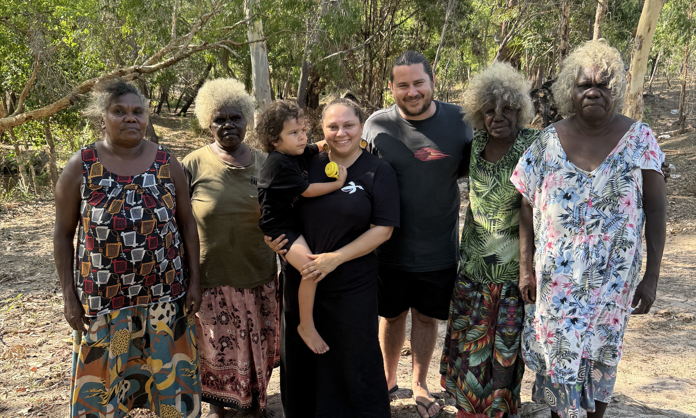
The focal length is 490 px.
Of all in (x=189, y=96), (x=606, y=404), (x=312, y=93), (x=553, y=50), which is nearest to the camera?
(x=606, y=404)

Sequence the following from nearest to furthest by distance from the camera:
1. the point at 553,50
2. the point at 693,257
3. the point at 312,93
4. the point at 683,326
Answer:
the point at 683,326 → the point at 693,257 → the point at 553,50 → the point at 312,93

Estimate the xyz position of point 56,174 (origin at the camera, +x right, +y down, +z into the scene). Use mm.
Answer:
(-6315, -753, 10688)

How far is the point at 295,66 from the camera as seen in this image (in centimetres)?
1744

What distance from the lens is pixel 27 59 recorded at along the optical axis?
9.49m

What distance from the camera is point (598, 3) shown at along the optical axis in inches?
313

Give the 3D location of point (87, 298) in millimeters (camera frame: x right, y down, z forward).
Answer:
(-1244, 428, 2352)

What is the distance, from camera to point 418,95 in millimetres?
2756

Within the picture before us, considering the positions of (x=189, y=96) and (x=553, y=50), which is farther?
(x=189, y=96)

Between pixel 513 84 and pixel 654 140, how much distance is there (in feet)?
2.30

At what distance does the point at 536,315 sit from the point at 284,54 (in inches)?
623

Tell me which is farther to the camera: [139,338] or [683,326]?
[683,326]

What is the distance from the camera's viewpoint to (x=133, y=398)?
2.58 m

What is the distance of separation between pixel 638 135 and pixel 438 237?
1116 mm

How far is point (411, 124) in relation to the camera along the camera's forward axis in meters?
2.86

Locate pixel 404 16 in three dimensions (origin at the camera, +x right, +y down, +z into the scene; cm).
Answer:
(178, -602, 1542)

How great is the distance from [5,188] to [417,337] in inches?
467

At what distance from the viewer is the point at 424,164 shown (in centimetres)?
277

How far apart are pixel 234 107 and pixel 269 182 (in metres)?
0.74

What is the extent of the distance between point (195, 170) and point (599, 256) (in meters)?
2.14

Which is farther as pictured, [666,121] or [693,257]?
[666,121]

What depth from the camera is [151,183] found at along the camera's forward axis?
94.6 inches

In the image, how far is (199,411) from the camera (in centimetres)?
268
